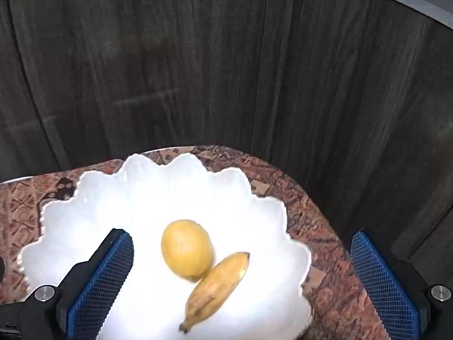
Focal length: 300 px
<question>The banana — depth? Give it in inches. A rough figure will do. Tell me briefly.</question>
<answer>The banana lies at roughly 10 inches from the camera.</answer>
<question>Is the tiny tan round fruit at (188, 249) more than 3 inches in width?</question>
<answer>Nope</answer>
